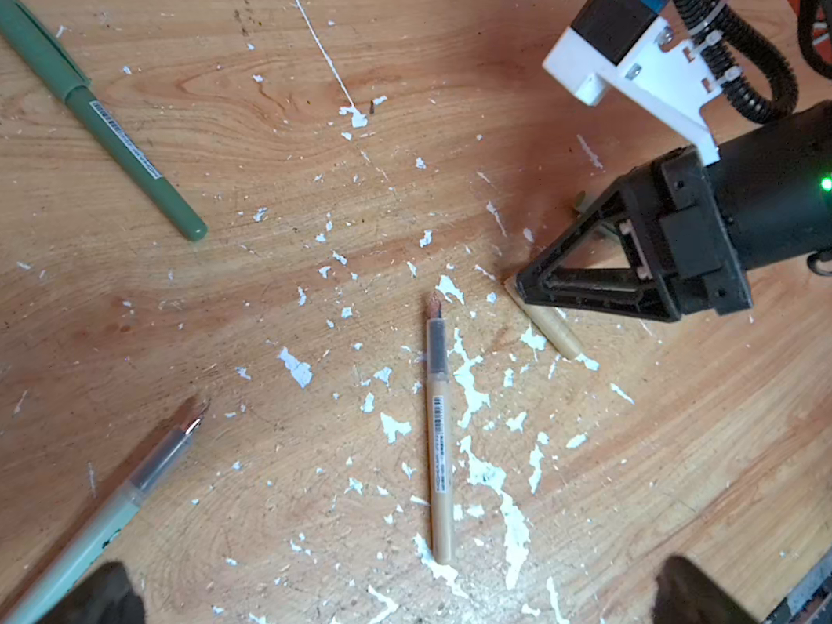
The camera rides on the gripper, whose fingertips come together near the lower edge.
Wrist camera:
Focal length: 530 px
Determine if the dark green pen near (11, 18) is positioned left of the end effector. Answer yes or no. Yes
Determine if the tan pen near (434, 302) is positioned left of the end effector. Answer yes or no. No
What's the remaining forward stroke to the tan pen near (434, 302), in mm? 193 mm
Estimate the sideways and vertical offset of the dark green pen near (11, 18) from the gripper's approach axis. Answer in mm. 165 mm to the left, 82 mm up
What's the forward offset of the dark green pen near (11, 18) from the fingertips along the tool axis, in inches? 8.0 in
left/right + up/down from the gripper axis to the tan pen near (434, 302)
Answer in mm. 29 mm to the right, 49 mm down
